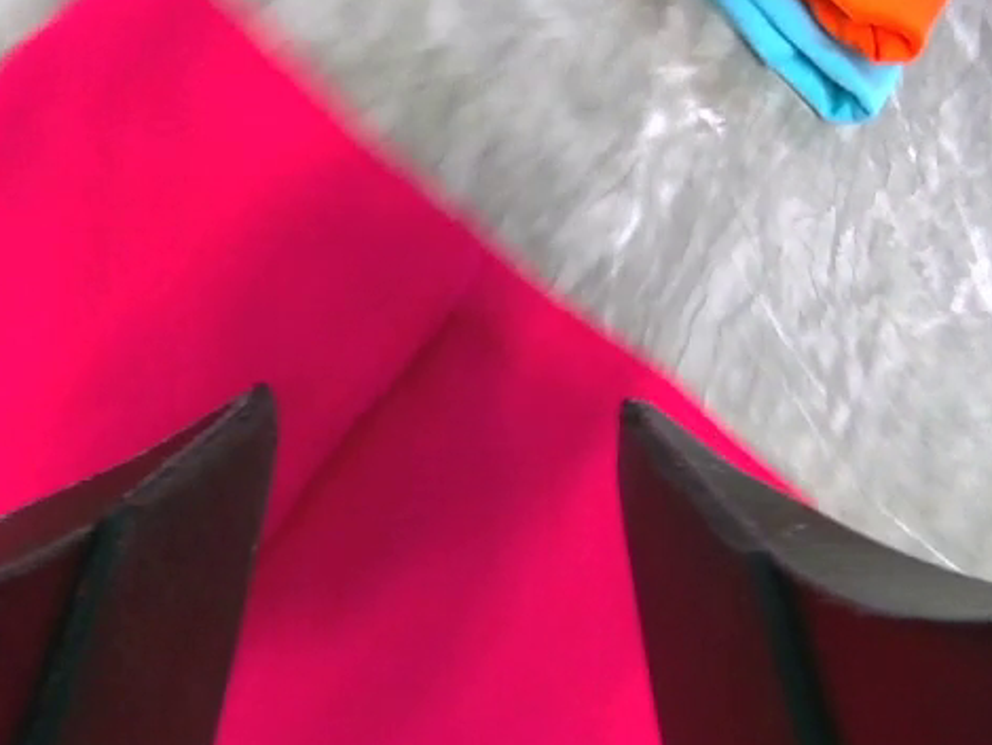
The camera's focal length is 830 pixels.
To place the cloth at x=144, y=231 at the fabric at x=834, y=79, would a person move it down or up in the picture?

up

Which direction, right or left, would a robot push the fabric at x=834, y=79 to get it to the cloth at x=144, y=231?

left

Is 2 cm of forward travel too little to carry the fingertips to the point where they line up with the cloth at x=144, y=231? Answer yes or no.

yes

